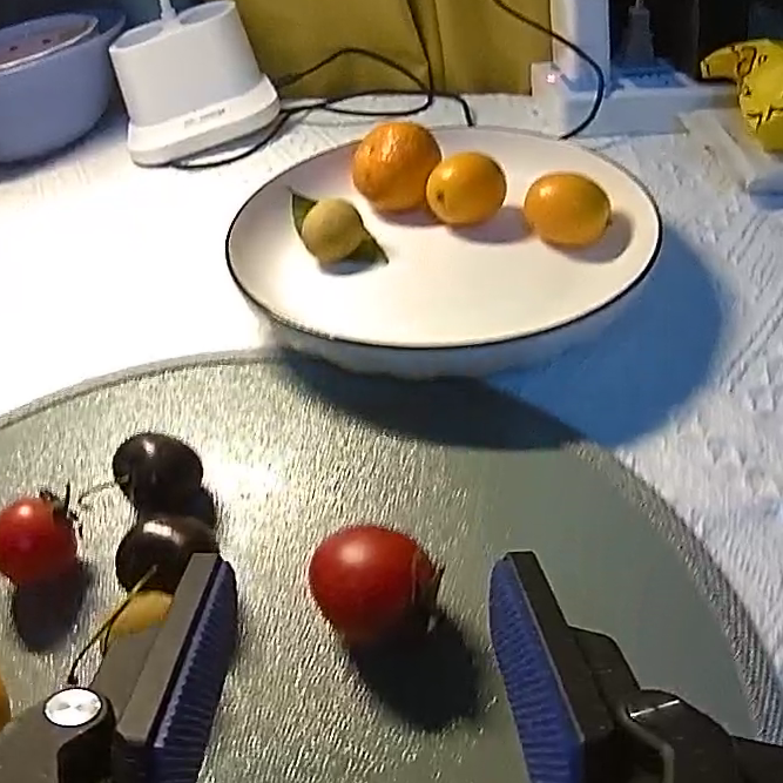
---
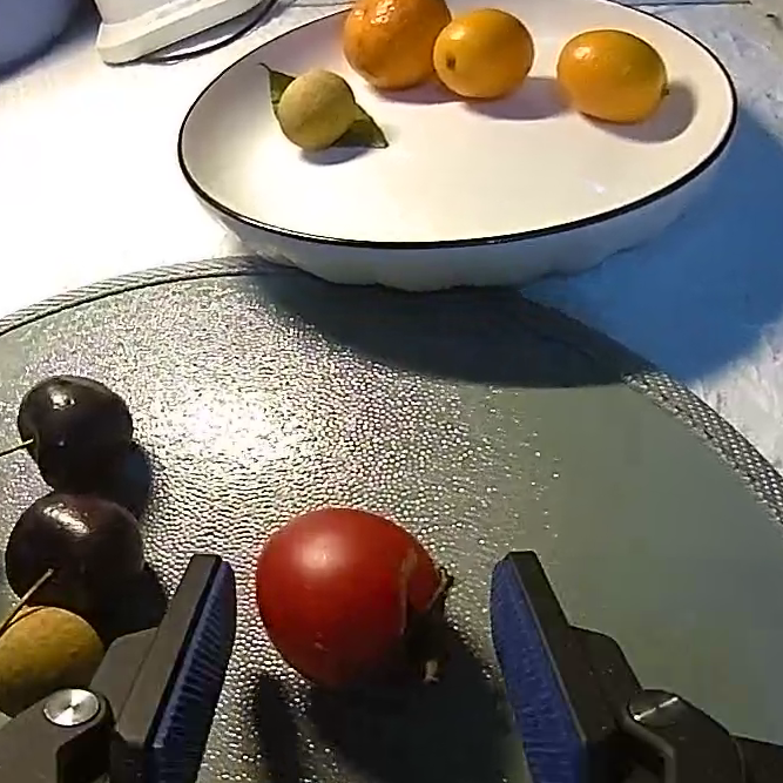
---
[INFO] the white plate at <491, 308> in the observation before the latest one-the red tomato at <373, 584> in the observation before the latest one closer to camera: The red tomato
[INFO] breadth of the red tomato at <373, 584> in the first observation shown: 2.9 cm
